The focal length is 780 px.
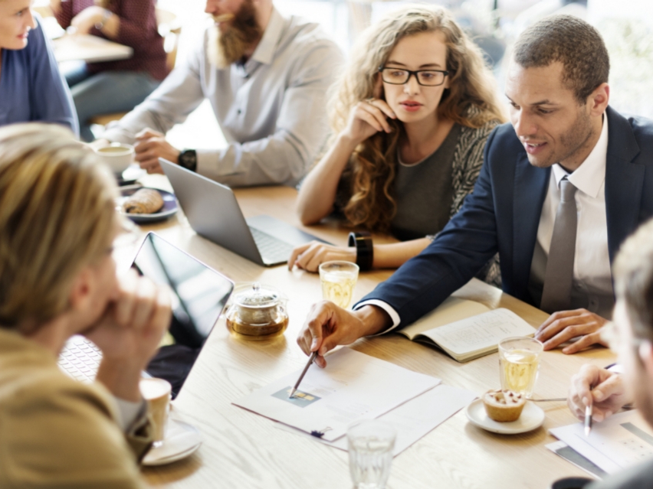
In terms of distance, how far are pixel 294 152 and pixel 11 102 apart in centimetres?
99

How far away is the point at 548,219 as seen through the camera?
194cm

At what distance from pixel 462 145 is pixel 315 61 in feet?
2.41

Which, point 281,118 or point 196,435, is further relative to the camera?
point 281,118

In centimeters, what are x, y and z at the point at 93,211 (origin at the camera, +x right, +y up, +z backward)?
(-23, 3, -78)

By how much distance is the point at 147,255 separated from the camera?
1584mm

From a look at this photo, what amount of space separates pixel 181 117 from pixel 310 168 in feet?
2.27

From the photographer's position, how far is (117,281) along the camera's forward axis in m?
0.94

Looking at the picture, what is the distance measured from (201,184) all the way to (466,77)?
0.88 metres

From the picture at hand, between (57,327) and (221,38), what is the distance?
2.24 meters

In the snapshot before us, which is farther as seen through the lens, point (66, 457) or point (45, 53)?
point (45, 53)

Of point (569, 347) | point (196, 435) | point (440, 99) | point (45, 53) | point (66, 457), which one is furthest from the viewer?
point (45, 53)

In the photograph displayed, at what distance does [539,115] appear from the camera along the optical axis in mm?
1788

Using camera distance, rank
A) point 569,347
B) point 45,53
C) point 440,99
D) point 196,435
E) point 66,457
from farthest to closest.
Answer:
point 45,53
point 440,99
point 569,347
point 196,435
point 66,457

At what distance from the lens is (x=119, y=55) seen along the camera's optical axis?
387 cm

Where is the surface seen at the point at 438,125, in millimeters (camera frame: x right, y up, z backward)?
(335, 358, -2359)

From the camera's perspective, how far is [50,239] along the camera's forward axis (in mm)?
748

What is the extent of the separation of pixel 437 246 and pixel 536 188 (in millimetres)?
280

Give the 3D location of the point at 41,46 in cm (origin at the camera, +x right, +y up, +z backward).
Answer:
(-100, 70, -273)

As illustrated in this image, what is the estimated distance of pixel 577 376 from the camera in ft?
4.36

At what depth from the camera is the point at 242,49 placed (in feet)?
9.44

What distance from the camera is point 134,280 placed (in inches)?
39.0
